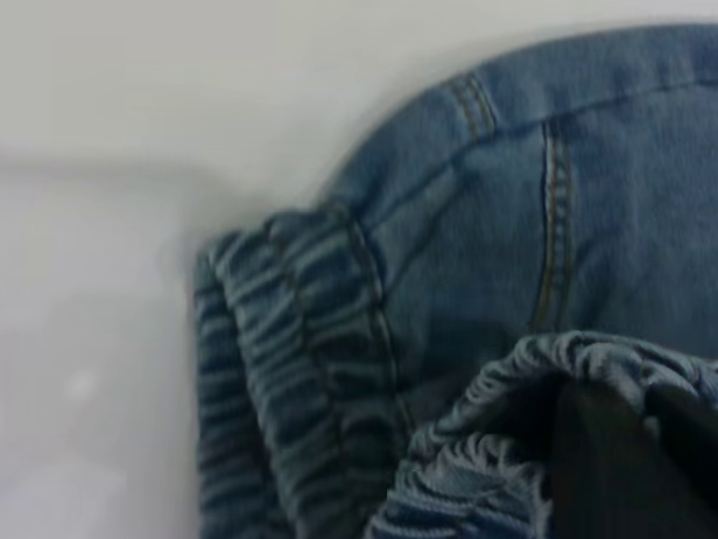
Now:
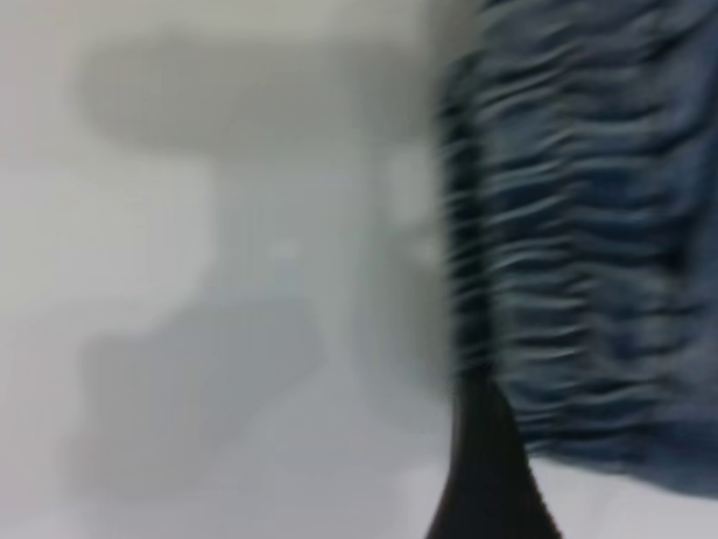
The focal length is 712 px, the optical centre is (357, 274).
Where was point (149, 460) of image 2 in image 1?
out of view
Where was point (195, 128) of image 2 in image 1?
out of view
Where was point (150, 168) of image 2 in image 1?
out of view
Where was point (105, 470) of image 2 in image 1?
out of view
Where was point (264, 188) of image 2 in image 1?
[4, 238]
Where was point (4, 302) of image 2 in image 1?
out of view
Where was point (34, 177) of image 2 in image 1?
out of view
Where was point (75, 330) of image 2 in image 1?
out of view
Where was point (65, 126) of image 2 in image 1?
out of view
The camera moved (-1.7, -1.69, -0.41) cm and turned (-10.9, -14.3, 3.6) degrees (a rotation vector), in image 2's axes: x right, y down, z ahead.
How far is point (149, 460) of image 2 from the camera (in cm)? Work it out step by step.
In image 1: out of view, so can't triangulate
Estimated depth ≈ 19.7 cm
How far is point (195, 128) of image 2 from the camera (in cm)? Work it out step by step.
In image 1: out of view, so can't triangulate
Estimated depth ≈ 19.0 cm
